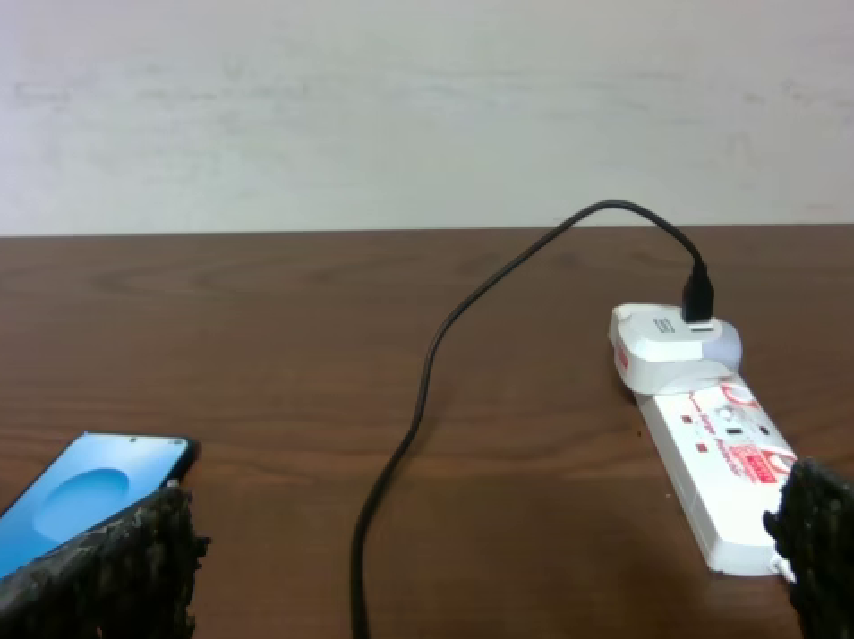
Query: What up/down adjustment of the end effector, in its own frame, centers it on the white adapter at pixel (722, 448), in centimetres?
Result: 11.5 cm down
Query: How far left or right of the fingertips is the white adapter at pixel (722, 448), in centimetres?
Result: 13.1 cm to the right
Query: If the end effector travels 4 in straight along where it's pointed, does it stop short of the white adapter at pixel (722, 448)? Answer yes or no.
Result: yes
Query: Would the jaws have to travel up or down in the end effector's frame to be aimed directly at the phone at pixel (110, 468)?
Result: down
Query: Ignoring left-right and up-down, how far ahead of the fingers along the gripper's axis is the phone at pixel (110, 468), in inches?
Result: approximately 7.1 in
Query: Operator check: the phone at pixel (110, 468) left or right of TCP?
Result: left
